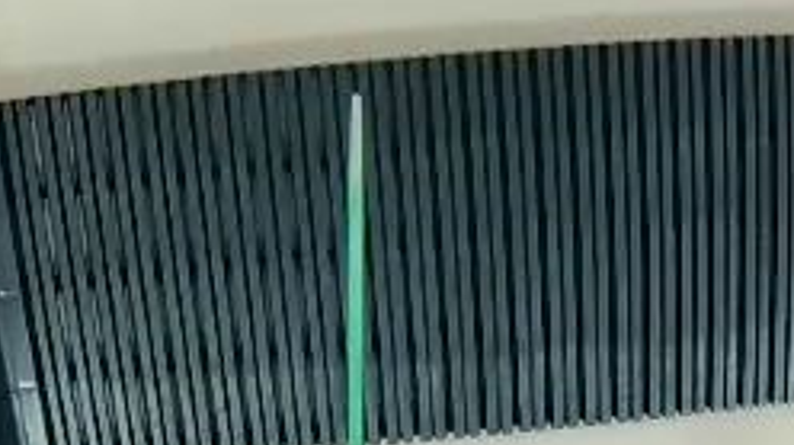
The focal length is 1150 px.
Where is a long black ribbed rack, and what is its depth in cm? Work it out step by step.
Position in the image: (654, 260)
Edges: (408, 59), (443, 435)
Span in pixels = √((443 - 408)² + (435 - 59)²) = 378 px
True span ≈ 17.5 cm
Depth = focal length × true span / span in pixels = 1150 × 17.5 / 378 = 53.2 cm
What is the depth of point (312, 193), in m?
0.50
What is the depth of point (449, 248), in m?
0.51
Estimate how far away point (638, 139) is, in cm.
49.7
